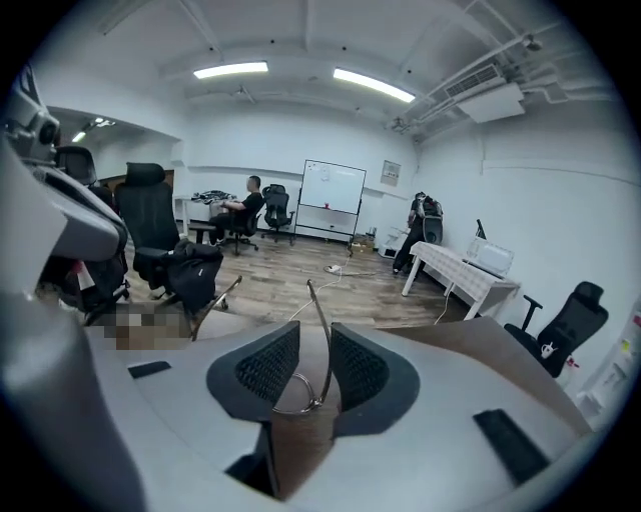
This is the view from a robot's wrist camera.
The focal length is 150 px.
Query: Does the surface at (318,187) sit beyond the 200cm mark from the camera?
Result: Yes
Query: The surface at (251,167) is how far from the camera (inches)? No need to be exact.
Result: Maybe 117in.
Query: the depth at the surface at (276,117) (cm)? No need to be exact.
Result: Roughly 261cm from the viewpoint.
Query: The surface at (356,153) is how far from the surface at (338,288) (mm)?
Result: It's about 2998mm.
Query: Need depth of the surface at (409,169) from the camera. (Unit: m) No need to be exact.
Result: The surface at (409,169) sits about 3.16m away.
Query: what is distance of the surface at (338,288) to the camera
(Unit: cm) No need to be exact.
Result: 179cm or so.
